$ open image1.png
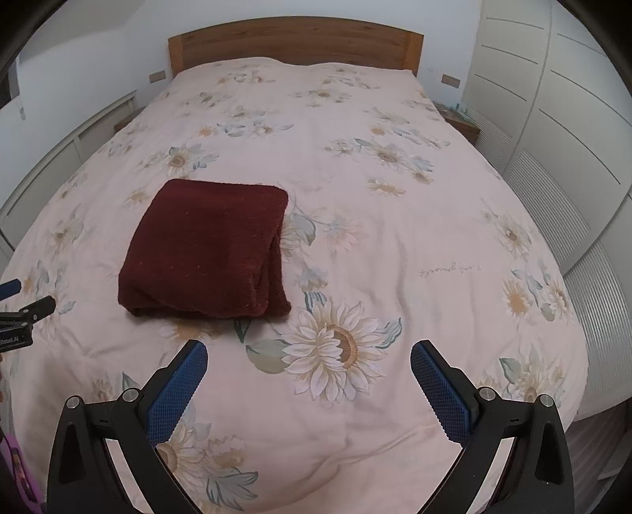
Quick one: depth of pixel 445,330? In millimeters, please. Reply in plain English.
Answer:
Pixel 445,330 has a depth from the camera of 308 millimetres.
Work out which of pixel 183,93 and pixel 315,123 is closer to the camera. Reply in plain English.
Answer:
Comparing pixel 183,93 and pixel 315,123, the smaller distance from the camera belongs to pixel 315,123.
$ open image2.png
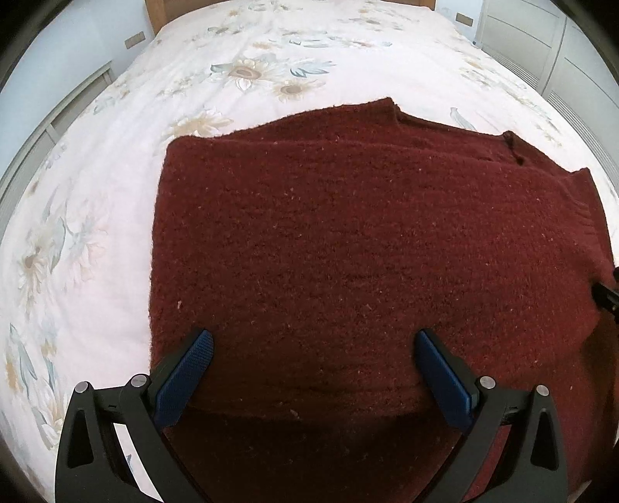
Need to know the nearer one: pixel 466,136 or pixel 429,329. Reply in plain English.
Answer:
Checking pixel 466,136 against pixel 429,329, the one with less depth is pixel 429,329.
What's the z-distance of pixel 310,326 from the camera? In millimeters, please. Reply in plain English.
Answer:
The picture puts pixel 310,326 at a depth of 105 millimetres.
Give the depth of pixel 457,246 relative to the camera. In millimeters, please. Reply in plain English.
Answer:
In this image, the depth of pixel 457,246 is roughly 119 millimetres.
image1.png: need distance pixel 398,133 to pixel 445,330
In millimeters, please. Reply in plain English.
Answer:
The vector from pixel 398,133 to pixel 445,330 has a length of 675 millimetres.
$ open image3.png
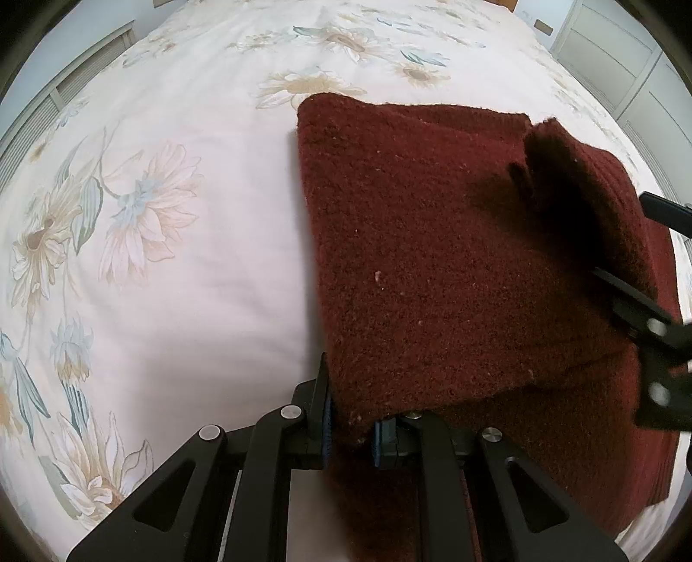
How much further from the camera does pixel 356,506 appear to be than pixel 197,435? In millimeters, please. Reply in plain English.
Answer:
The depth of pixel 356,506 minus the depth of pixel 197,435 comes out to 22 millimetres.
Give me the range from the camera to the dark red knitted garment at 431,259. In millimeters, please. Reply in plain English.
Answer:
The dark red knitted garment at 431,259 sits 105 millimetres from the camera.
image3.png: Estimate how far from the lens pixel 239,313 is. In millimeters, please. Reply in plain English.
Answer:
Relative to the camera, pixel 239,313 sits at a depth of 114 millimetres.
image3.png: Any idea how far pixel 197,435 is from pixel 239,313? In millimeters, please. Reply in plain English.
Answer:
The distance of pixel 197,435 from pixel 239,313 is about 62 millimetres.
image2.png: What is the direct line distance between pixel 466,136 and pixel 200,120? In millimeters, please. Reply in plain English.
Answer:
As the crow flies, pixel 466,136 to pixel 200,120 is 268 millimetres.
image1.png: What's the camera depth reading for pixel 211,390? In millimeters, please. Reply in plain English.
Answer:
Relative to the camera, pixel 211,390 sits at a depth of 257 millimetres.
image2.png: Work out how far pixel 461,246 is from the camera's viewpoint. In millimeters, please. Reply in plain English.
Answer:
Looking through the camera, pixel 461,246 is about 119 millimetres away.
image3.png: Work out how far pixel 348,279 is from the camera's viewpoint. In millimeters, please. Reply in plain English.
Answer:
Relative to the camera, pixel 348,279 sits at a depth of 101 millimetres.
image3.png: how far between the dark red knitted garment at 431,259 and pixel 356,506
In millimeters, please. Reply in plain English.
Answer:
The vector from the dark red knitted garment at 431,259 to pixel 356,506 has a length of 109 millimetres.
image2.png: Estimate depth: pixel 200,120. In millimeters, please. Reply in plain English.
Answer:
The picture puts pixel 200,120 at a depth of 195 millimetres.
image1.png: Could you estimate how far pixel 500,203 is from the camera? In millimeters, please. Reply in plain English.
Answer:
The camera sees pixel 500,203 at a depth of 508 millimetres.
